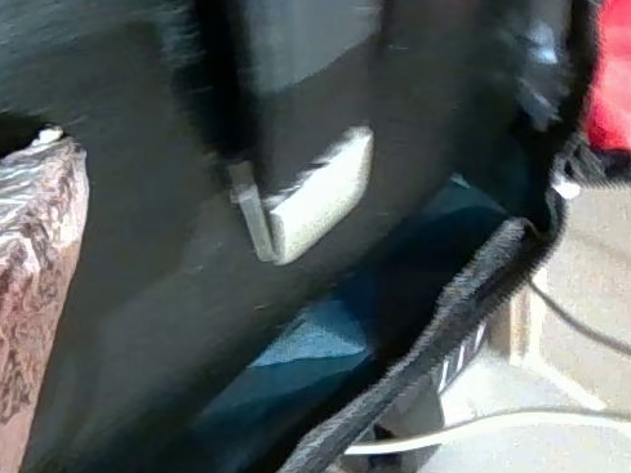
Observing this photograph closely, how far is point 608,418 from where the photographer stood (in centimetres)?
56.8

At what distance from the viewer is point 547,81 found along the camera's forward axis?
0.223 metres

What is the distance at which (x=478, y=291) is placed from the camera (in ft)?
0.794

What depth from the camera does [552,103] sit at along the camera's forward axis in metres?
0.231

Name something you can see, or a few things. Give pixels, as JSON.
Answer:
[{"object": "case", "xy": [172, 288]}]

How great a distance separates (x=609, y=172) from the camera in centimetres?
26.4
